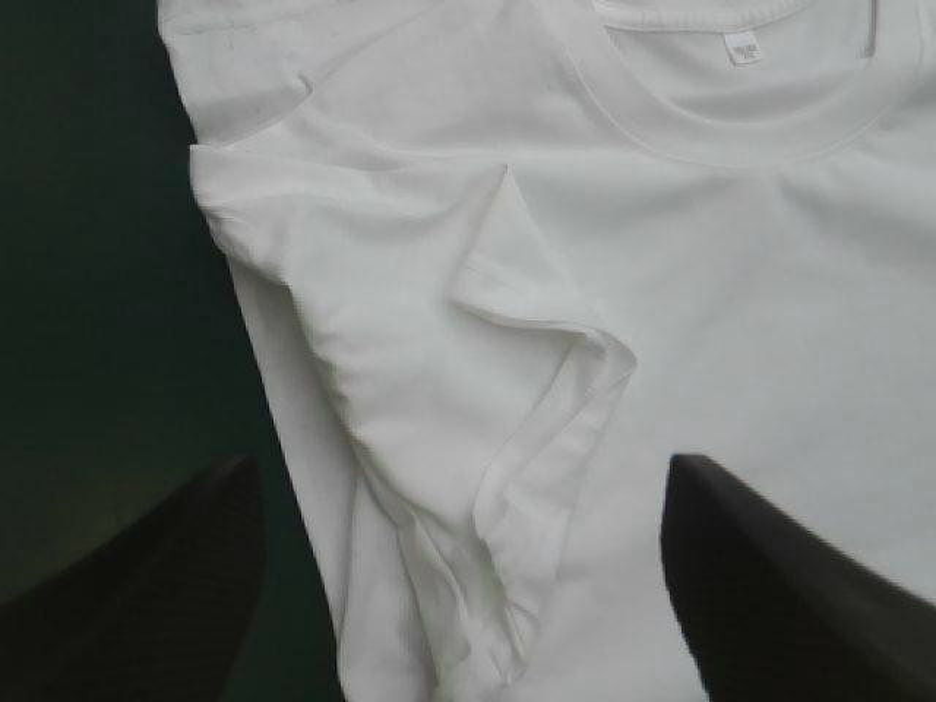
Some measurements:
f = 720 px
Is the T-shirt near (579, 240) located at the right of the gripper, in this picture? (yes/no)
Yes
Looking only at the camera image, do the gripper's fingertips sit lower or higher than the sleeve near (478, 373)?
Lower
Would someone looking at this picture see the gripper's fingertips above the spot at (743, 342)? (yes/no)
No
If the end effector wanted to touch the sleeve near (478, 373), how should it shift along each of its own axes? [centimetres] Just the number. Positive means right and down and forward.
[0.7, 5.9, 17.5]
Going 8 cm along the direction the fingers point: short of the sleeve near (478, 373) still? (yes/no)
Yes
